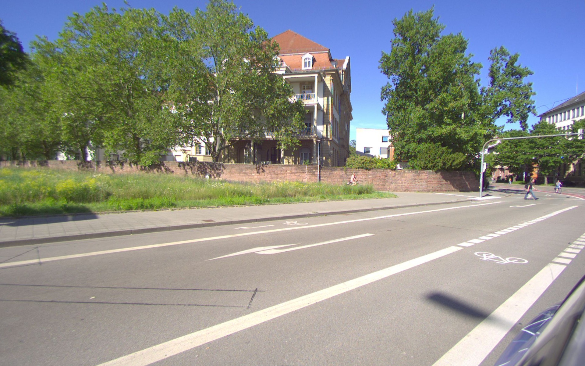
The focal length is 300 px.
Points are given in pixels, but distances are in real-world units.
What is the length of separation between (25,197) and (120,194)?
2.87 m

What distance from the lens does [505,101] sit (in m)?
30.7

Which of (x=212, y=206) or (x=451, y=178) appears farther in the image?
(x=451, y=178)

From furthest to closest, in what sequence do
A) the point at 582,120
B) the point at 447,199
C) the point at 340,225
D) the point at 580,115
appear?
1. the point at 580,115
2. the point at 582,120
3. the point at 447,199
4. the point at 340,225

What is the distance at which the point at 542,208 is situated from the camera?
16.4 m

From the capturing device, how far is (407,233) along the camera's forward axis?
8.52 metres

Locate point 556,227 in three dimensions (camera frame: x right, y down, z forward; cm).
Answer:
(885, 152, 999)

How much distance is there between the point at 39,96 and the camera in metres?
33.8

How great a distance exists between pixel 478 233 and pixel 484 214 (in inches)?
223

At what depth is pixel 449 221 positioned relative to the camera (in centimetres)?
1116

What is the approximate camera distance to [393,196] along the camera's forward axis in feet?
71.0

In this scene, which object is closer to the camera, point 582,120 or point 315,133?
point 315,133

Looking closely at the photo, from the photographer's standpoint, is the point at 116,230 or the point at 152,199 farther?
the point at 152,199

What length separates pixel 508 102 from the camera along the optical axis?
30778mm

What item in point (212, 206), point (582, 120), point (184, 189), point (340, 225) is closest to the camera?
point (340, 225)

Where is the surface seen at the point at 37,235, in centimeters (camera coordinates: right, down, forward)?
(-580, 123, 697)

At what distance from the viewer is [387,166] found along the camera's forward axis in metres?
30.5

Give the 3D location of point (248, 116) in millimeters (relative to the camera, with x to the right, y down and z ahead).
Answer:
(-4739, -7056, 35498)

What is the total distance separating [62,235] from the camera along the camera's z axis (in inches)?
279

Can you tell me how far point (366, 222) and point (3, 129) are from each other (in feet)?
181

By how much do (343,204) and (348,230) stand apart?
6.65 m

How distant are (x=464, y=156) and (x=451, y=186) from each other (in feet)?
13.2

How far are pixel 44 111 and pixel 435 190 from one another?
45626 millimetres
